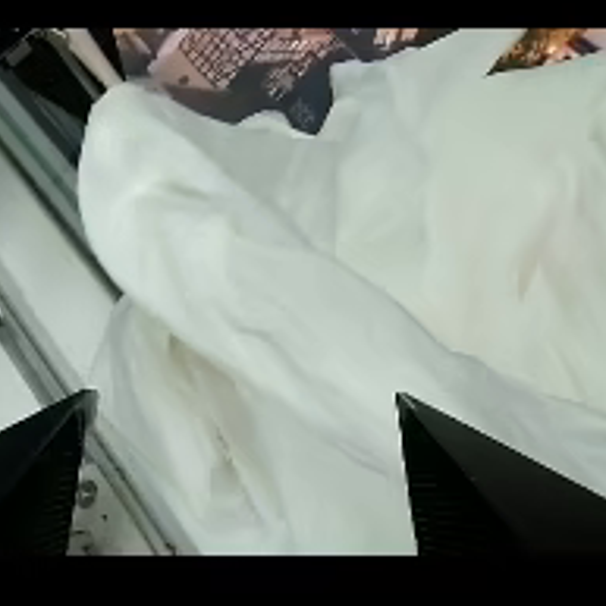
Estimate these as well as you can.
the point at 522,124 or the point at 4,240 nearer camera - The point at 522,124
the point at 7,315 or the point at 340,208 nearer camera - The point at 340,208
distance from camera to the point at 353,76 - 509 mm
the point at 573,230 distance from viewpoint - 443 mm
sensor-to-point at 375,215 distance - 475 mm
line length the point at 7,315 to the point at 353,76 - 357 mm
